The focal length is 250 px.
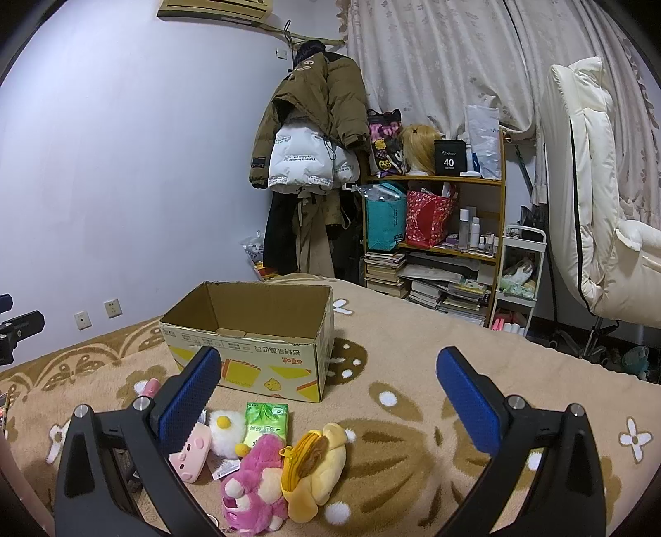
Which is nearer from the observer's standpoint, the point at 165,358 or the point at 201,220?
the point at 165,358

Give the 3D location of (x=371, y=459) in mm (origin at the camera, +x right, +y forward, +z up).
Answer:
(47, 231, -210)

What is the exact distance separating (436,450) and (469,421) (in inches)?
9.20

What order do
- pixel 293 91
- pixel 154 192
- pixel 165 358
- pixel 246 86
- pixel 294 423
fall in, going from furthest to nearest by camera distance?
pixel 246 86 > pixel 154 192 > pixel 293 91 > pixel 165 358 > pixel 294 423

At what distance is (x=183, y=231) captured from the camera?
1.18m

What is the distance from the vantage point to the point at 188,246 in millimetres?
1217

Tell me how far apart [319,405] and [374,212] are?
98.8 cm

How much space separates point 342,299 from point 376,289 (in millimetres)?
736

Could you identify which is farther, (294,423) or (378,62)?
(378,62)

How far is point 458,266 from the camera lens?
1095mm

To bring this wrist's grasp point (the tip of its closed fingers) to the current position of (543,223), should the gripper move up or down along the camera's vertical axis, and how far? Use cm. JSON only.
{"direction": "up", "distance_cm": 23.7}

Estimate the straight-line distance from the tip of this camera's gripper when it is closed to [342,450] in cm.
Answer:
15.6

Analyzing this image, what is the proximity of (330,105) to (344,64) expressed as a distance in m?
0.33

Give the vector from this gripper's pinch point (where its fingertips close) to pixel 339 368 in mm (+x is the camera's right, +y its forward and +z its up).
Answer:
(14, 257, -113)

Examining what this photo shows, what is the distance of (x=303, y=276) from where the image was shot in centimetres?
82.6

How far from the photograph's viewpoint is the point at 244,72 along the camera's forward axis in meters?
1.14

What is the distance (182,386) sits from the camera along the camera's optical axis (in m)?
0.07

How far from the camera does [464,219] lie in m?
1.00

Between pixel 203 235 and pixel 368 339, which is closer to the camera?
pixel 368 339

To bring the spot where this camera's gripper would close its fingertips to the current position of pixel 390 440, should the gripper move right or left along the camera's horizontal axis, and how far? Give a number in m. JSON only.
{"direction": "right", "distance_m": 0.072}

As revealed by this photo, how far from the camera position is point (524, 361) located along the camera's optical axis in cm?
34.1

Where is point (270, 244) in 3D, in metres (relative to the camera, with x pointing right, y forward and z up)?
(-0.317, 1.333, 0.157)

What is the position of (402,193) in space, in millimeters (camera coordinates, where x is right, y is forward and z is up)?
(339, 1124, 380)

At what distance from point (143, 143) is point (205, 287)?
1.08 metres

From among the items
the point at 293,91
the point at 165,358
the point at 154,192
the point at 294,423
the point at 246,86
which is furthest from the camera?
the point at 246,86

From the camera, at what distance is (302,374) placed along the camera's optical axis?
30.0 centimetres

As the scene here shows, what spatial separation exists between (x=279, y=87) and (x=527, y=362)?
1418mm
